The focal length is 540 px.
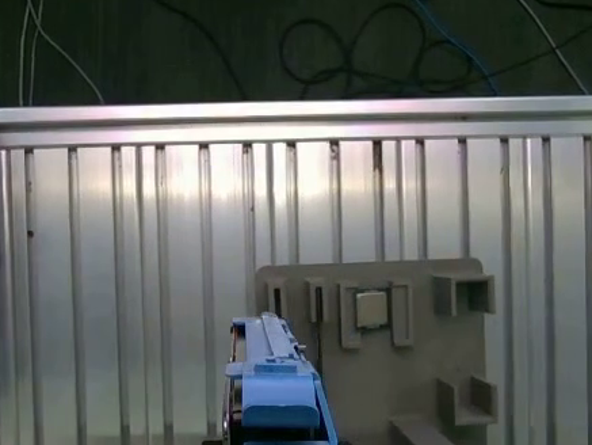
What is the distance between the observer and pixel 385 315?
19.28 inches

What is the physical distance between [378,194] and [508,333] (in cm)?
17.8

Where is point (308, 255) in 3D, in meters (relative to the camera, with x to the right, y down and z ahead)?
(0.010, 0.031, 0.498)

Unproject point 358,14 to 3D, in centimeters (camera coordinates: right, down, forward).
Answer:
(15.1, -51.5, 139.3)

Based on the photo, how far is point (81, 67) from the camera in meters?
1.304

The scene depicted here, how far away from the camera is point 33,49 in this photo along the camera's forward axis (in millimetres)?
1290

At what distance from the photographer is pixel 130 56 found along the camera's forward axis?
1321mm

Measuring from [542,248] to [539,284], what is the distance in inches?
1.30

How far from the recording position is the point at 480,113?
53.0 cm

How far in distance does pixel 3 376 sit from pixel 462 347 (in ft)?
1.382

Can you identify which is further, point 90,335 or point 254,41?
point 254,41

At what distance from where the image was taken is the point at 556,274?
0.528 m

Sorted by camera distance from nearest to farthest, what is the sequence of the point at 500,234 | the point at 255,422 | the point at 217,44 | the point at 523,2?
the point at 255,422 < the point at 500,234 < the point at 217,44 < the point at 523,2

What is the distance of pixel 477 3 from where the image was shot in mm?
1434

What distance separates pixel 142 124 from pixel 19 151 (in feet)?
0.377

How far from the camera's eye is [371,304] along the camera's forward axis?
0.485 metres

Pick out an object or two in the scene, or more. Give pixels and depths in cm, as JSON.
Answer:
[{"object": "grey parts holder", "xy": [390, 349], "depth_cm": 49.4}, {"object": "slatted metal table", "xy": [148, 267], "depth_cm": 47.9}]
